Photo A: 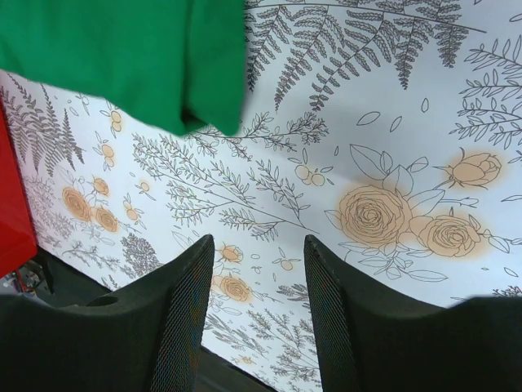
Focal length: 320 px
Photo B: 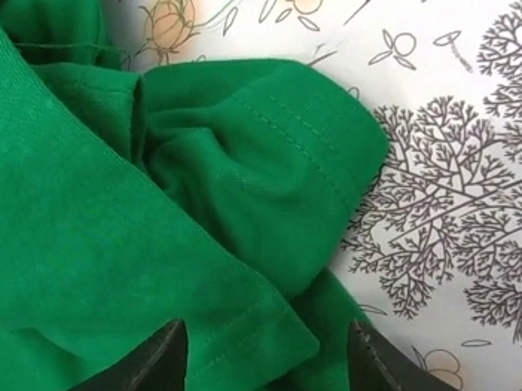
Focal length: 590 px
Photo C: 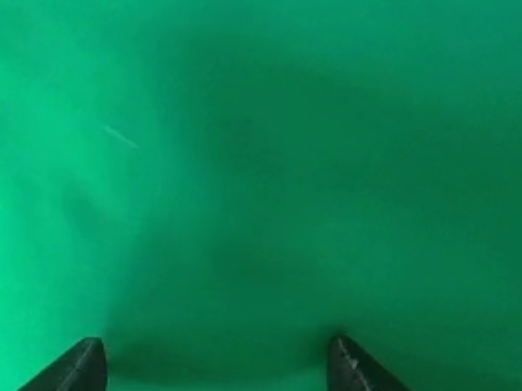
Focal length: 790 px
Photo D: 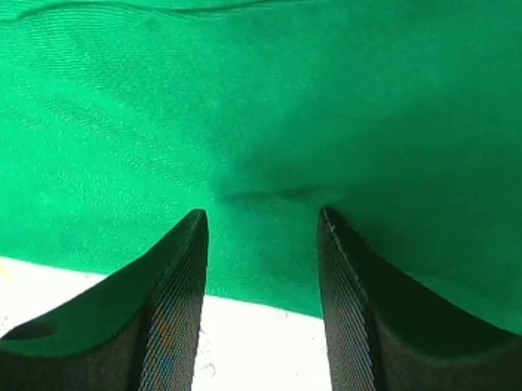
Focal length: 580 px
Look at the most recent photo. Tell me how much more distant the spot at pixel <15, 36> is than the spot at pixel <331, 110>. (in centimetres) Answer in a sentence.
Taking the spot at pixel <331, 110> as the reference, the spot at pixel <15, 36> is farther away by 2.9 centimeters.
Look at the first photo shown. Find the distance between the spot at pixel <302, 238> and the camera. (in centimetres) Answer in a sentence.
The estimated depth of the spot at pixel <302, 238> from the camera is 21.7 centimeters.
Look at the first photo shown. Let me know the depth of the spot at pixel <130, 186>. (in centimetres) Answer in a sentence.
The spot at pixel <130, 186> is at a depth of 27.3 centimeters.
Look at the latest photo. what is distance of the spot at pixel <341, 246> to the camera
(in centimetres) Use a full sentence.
The distance between the camera and the spot at pixel <341, 246> comes out to 11.5 centimeters.
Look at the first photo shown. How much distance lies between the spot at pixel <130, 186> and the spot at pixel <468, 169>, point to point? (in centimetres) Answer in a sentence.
The spot at pixel <130, 186> and the spot at pixel <468, 169> are 24.2 centimeters apart.
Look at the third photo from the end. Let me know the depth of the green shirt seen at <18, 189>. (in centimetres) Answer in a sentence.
Looking through the camera, the green shirt seen at <18, 189> is about 13.9 centimeters away.
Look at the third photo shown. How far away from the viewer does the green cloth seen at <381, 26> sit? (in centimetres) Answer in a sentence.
From where the picture was taken, the green cloth seen at <381, 26> is about 11.8 centimeters away.
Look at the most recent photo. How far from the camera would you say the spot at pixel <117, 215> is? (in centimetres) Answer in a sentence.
Looking through the camera, the spot at pixel <117, 215> is about 19.4 centimeters away.
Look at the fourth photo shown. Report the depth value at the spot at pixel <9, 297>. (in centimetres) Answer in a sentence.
Judging by eye, the spot at pixel <9, 297> is 31.5 centimeters from the camera.
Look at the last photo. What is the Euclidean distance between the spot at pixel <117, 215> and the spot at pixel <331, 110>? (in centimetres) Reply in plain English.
Straight-line distance, the spot at pixel <117, 215> to the spot at pixel <331, 110>: 9.8 centimeters.
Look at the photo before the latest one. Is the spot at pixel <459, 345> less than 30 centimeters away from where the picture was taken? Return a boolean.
true
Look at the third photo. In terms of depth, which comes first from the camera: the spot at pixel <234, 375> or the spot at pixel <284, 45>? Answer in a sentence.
From the camera's viewpoint, the closer of the spot at pixel <234, 375> and the spot at pixel <284, 45> is the spot at pixel <284, 45>.
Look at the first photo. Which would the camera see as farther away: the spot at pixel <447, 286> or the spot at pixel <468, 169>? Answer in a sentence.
Of the spot at pixel <447, 286> and the spot at pixel <468, 169>, the more distant from the viewpoint is the spot at pixel <447, 286>.
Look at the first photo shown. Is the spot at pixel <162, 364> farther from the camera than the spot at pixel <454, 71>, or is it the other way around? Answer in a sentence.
From the camera's viewpoint, the farther of the spot at pixel <162, 364> and the spot at pixel <454, 71> is the spot at pixel <454, 71>.
